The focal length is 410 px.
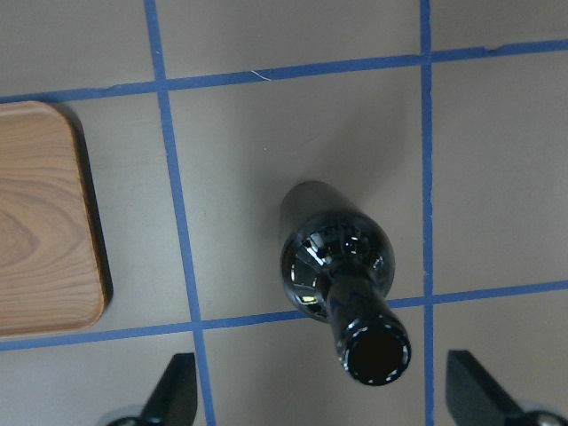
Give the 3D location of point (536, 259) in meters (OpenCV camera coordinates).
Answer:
(0.258, 0.047, 0.425)

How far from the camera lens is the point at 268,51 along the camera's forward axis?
1.221 ft

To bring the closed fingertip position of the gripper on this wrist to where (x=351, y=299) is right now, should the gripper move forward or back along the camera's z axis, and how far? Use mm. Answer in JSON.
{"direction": "forward", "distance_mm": 28}

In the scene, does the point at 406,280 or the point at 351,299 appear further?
the point at 406,280

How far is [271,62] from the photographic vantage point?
37.4 cm

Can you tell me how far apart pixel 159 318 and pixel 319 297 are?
9.95 inches

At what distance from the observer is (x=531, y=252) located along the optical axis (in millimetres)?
423

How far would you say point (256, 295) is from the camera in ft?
1.39

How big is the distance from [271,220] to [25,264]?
247mm

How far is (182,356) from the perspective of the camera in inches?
5.58

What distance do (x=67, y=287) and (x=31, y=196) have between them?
0.10 metres

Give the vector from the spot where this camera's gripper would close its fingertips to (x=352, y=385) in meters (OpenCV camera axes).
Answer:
(0.060, 0.130, 0.291)

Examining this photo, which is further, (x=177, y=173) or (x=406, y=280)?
(x=406, y=280)

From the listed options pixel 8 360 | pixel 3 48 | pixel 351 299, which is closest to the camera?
pixel 351 299

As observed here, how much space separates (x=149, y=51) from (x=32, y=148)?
143 millimetres

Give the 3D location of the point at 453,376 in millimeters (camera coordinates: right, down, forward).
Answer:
(57, 56, 141)

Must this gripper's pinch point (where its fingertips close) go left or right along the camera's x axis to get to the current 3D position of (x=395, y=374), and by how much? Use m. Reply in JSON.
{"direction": "right", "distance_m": 0.031}

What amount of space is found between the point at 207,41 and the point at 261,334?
0.29 meters

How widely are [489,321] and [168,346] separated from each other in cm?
34.2

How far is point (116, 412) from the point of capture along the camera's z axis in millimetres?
448

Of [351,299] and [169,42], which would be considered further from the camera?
[169,42]

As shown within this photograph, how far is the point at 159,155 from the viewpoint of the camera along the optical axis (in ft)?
1.28

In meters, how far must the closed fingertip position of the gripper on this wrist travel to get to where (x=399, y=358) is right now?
0.03

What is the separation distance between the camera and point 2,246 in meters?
0.40

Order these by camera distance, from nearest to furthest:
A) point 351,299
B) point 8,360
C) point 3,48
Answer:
point 351,299
point 3,48
point 8,360

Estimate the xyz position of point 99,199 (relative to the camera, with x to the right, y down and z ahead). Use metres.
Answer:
(-0.180, -0.015, 0.396)

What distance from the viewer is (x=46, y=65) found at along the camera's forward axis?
1.207 ft
